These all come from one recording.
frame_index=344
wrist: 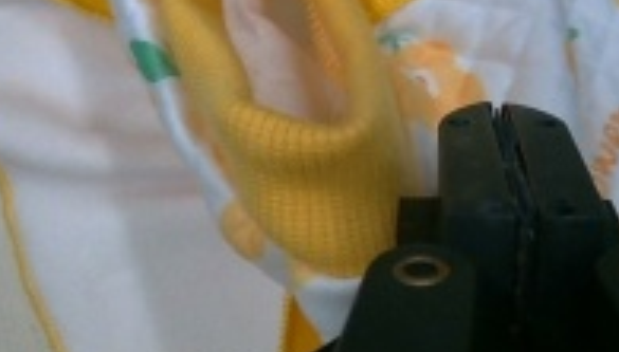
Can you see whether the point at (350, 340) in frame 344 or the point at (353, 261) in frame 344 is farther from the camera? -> The point at (353, 261) in frame 344
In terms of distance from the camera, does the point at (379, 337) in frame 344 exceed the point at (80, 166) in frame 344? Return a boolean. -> False
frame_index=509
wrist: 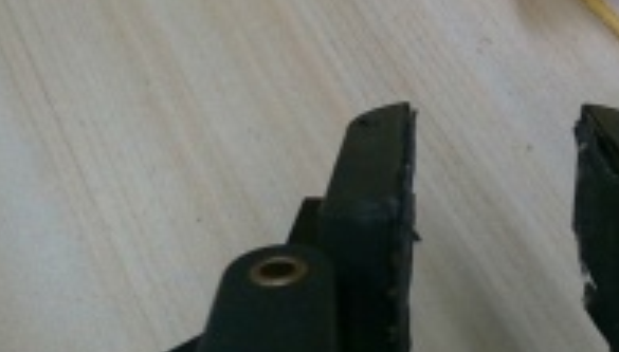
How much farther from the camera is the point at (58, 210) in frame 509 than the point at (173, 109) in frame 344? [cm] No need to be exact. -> 6 cm
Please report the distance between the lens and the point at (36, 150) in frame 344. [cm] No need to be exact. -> 19 cm
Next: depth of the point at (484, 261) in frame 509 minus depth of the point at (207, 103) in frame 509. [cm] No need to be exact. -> -2 cm
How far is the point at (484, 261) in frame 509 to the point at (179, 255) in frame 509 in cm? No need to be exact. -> 6 cm
